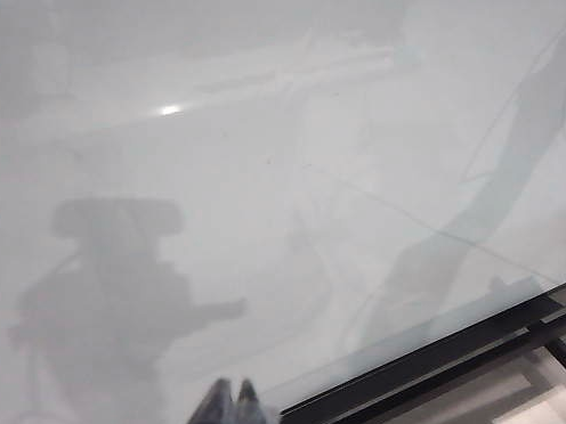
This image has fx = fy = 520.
In the pointing direction, the distance still to close between the jaws and the whiteboard at (196, 204) is 0.235 meters.
The lateral shift required before the jaws line up with the whiteboard at (196, 204) is 0.052 meters to the left.
